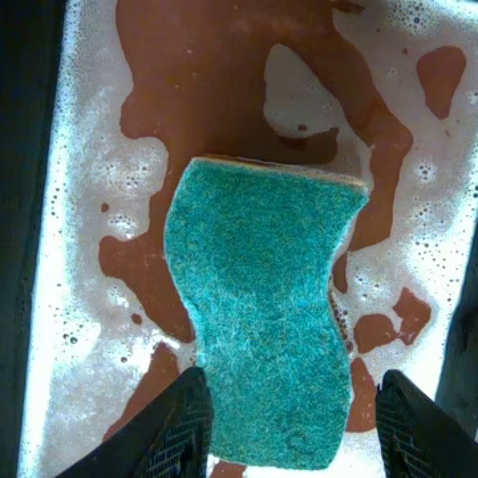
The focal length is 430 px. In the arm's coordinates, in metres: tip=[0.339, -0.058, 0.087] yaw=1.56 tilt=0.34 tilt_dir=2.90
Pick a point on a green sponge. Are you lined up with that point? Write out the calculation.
Green sponge: at (262, 306)
Spot straight below the gripper: (278, 308)
Offset right in the picture ≈ -0.006 m
Offset up in the picture ≈ 0.001 m
Picture right, in the arm's axes = (cos(yaw), sin(yaw)) = (cos(1.56), sin(1.56)) = (0.011, 1.000)
Picture up, in the arm's axes = (-sin(yaw), cos(yaw)) = (-1.000, 0.011)
Move = offset right · picture right + offset up · picture up = -0.006 · (0.011, 1.000) + 0.001 · (-1.000, 0.011) = (-0.001, -0.006) m
Goal = tip + move = (0.339, -0.058) + (-0.001, -0.006) = (0.338, -0.064) m
Length of the move = √((-0.001)² + (-0.006)²) = 0.006 m
Lined up (within 0.02 m)? 0.006 < 0.02, so yes
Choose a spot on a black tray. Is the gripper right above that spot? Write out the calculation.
Black tray: at (7, 199)
Spot straight below the gripper: (278, 308)
Offset right in the picture ≈ -0.104 m
Offset up in the picture ≈ 0.039 m
Picture right, in the arm's axes = (cos(yaw), sin(yaw)) = (cos(1.56), sin(1.56)) = (0.011, 1.000)
Picture up, in the arm's axes = (-sin(yaw), cos(yaw)) = (-1.000, 0.011)
Move = offset right · picture right + offset up · picture up = -0.104 · (0.011, 1.000) + 0.039 · (-1.000, 0.011) = (-0.040, -0.104) m
Goal = tip + move = (0.339, -0.058) + (-0.040, -0.104) = (0.299, -0.162) m
Length of the move = √((-0.040)² + (-0.104)²) = 0.111 m
Lined up (within 0.02 m)? 0.111 ≥ 0.02, so no
